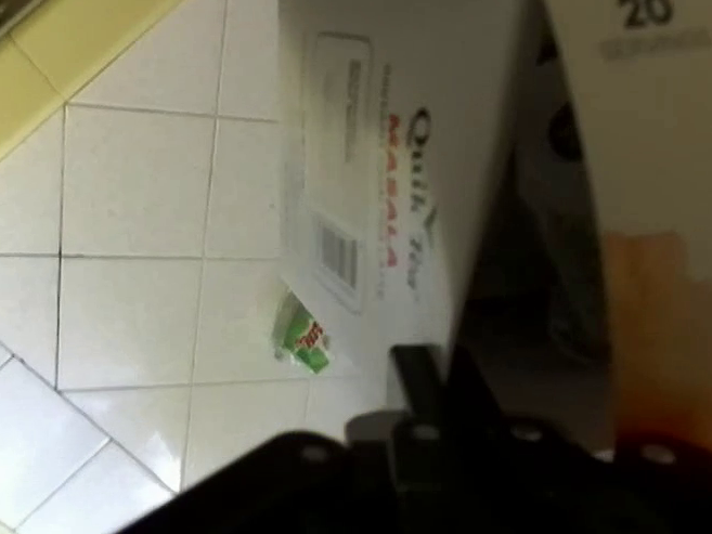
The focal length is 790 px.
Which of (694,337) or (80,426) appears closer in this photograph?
(694,337)

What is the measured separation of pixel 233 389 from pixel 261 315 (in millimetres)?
70

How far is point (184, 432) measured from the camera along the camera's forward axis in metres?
0.664

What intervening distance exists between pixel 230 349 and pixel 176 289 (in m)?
0.074

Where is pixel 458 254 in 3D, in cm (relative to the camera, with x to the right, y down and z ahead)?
(2.0, -0.2, 15.7)

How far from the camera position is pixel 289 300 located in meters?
0.665

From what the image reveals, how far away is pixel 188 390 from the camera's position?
653mm

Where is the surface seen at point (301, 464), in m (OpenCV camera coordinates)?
(-0.008, 0.029, 0.115)

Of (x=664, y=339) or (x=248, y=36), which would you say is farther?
(x=248, y=36)

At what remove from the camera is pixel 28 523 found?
0.624 m

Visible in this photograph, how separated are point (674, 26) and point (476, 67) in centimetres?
3.2

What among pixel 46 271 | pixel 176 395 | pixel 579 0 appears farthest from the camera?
pixel 176 395

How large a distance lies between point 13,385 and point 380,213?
48.5 centimetres

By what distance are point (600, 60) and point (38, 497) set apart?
0.613 m

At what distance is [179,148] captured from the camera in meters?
0.588

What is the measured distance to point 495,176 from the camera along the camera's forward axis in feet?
0.484

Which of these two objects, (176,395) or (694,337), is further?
(176,395)

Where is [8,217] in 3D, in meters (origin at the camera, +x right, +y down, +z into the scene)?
(-0.246, -0.036, 0.544)

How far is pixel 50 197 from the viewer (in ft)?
1.818

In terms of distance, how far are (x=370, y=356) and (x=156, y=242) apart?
43.4 centimetres

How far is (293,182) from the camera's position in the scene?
255 mm

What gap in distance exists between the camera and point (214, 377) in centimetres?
66.0

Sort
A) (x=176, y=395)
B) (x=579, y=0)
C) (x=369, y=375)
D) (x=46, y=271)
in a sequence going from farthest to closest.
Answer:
(x=176, y=395), (x=46, y=271), (x=369, y=375), (x=579, y=0)
